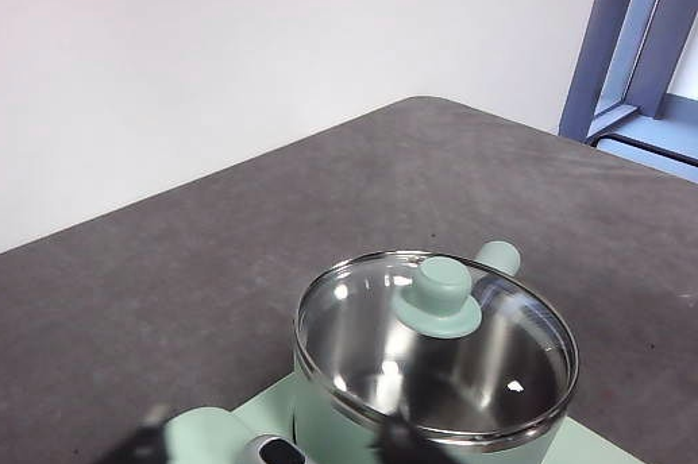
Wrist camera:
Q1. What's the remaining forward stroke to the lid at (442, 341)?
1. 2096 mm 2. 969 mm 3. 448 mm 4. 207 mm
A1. 4

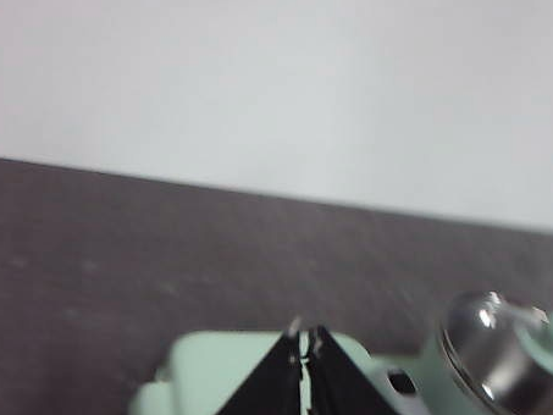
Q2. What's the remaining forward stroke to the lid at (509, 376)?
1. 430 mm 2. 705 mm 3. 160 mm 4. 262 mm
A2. 4

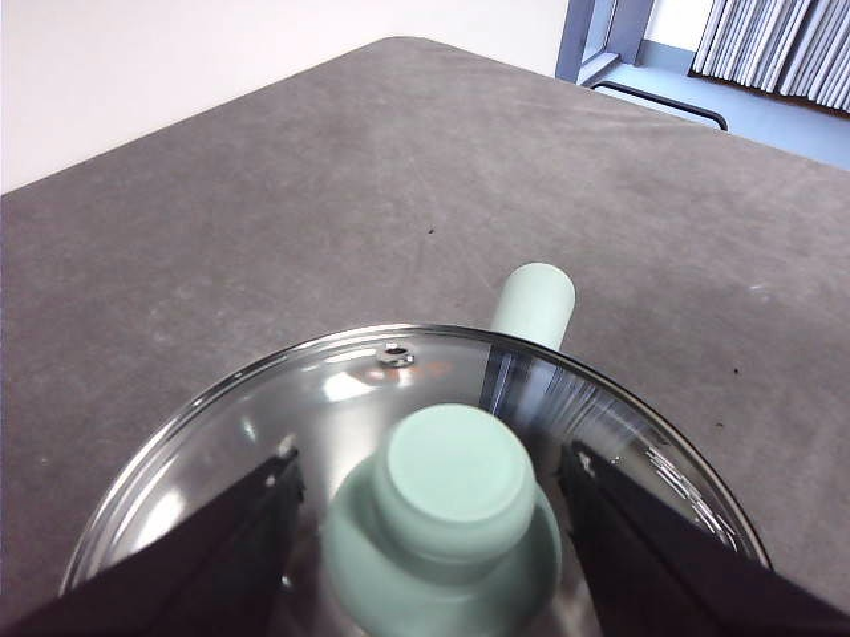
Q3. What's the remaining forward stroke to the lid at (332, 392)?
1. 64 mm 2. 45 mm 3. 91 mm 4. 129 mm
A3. 2

